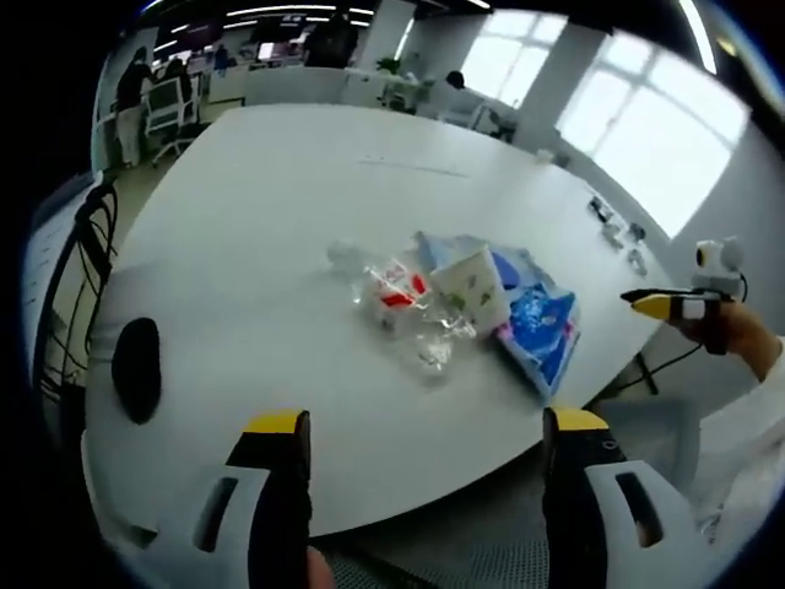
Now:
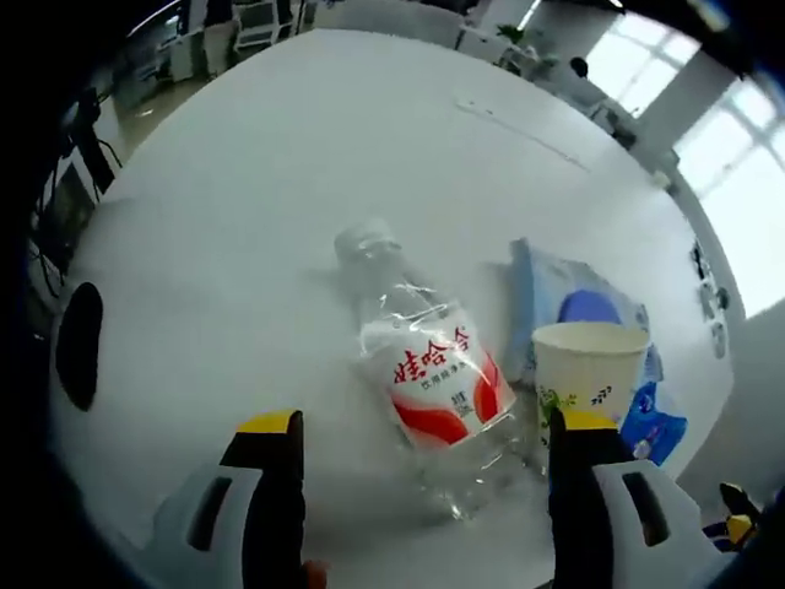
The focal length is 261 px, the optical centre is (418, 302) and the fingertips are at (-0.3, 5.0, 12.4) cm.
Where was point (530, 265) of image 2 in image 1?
[428, 245]
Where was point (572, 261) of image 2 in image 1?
[457, 236]
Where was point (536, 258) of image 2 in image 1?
[431, 240]
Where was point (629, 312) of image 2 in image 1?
[514, 256]
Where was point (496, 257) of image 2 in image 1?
[408, 247]
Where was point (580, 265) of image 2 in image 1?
[464, 237]
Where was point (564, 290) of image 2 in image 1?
[456, 254]
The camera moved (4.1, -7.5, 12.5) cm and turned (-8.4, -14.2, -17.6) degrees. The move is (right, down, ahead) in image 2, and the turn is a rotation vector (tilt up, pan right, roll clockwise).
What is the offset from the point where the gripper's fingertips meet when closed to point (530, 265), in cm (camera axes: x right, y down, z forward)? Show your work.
Same point in image 1: (428, 245)
Lens distortion: small
Without the rotation = (428, 245) rotated by (8.4, 14.2, 17.6) degrees = (521, 216)
Parallax in y = 216 − 265 = -49 px
Pixels from centre = 216 − 302 = -86 px
Depth = (focal length × move down − pixels from centre × move ahead) / parallax = (261 × (-7.5) − (-86) × 12.5) / (-49) = (-1957.5 − (-1075)) / (-49) = -882.5 / (-49) = 18.0 cm
Right of the camera ≈ 8.3 cm
Down from the camera ≈ -2.7 cm
Offset = (right, down, depth) − fingertips = (8.3, -2.7, 18.0) − (-0.3, 5.0, 12.4) = (8.6, -7.7, 5.6) cm
If I closed now, would that point be between the fingertips? no
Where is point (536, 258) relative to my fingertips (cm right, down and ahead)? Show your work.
Same point in image 1: (431, 240)
Lens distortion: small
Without the rotation = (431, 240) rotated by (8.4, 14.2, 17.6) degrees = (526, 212)
Parallax in y = 212 − 258 = -46 px
Pixels from centre = 212 − 302 = -90 px
Depth = (focal length × move down − pixels from centre × move ahead) / parallax = (261 × (-7.5) − (-90) × 12.5) / (-46) = (-1957.5 − (-1125)) / (-46) = -832.5 / (-46) = 18.1 cm
Right of the camera ≈ 8.9 cm
Down from the camera ≈ -3.3 cm
Offset = (right, down, depth) − fingertips = (8.9, -3.3, 18.1) − (-0.3, 5.0, 12.4) = (9.2, -8.3, 5.7) cm
If I closed now, would that point be between the fingertips? no
